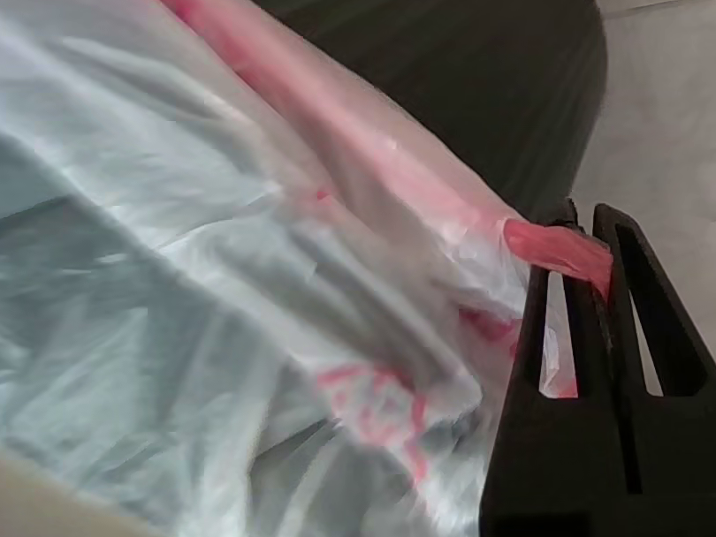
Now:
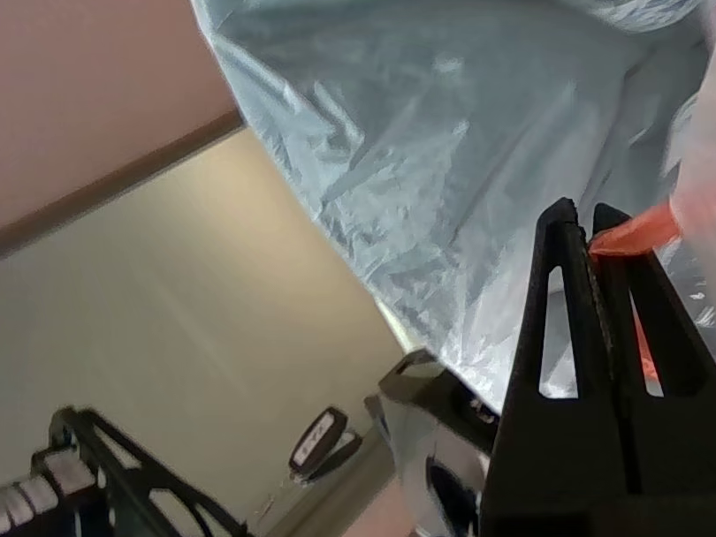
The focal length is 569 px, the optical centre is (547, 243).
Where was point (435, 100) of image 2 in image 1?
[104, 294]
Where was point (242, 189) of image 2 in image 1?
hidden
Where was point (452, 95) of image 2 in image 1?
[122, 285]
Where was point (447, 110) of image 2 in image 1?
[119, 302]
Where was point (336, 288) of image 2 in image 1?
hidden
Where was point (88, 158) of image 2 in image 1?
out of view
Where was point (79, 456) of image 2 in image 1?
out of view
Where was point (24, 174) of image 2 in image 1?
out of view
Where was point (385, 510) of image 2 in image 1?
out of view
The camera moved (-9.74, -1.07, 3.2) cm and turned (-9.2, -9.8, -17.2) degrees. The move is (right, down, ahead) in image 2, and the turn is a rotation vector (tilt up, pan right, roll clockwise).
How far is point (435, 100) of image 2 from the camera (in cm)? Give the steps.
Match in image 1: (104, 294)
Lens distortion: too large to triangulate
Depth ≈ 24.7 cm
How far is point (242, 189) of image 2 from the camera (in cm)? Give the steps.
Match in image 1: hidden, so can't triangulate
Depth ≈ 77.8 cm
